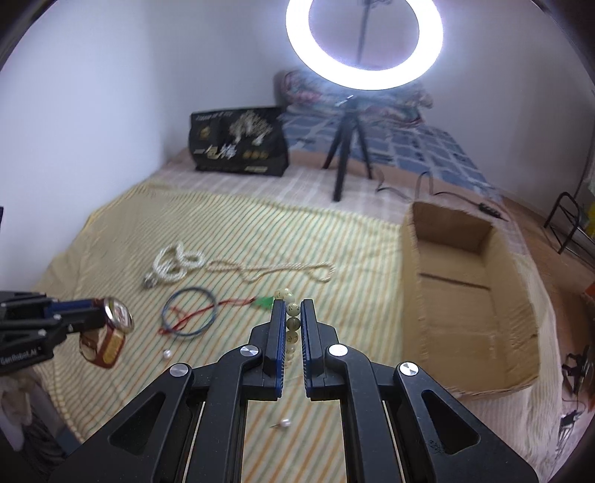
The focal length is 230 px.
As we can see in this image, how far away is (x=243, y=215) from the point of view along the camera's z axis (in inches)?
14.47

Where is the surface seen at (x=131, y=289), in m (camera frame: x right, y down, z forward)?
(-0.223, 0.059, 0.256)

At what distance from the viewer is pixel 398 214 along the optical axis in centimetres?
37.6

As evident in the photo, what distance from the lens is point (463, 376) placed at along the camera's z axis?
6.45 inches

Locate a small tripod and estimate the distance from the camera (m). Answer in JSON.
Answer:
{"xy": [347, 149], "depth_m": 0.384}

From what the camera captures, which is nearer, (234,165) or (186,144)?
(234,165)

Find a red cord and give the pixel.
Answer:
(208, 308)

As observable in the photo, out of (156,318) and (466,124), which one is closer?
(156,318)

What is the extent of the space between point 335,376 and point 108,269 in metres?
0.374

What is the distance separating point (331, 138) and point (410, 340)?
698 millimetres

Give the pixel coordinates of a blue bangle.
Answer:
[189, 311]

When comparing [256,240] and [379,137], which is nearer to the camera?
[256,240]

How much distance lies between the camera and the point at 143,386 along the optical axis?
170mm

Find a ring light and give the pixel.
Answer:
(364, 40)

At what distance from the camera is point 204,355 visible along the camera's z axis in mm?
204

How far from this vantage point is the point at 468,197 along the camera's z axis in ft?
1.442

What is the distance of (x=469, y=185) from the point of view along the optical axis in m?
0.535

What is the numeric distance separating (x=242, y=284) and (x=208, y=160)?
350mm

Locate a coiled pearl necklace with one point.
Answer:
(172, 266)

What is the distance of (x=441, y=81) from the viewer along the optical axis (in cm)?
93.7

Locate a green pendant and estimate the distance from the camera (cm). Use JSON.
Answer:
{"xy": [264, 301], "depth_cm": 25.1}

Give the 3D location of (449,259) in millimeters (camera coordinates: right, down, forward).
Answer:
(234, 19, 285)

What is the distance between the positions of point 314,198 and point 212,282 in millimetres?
239
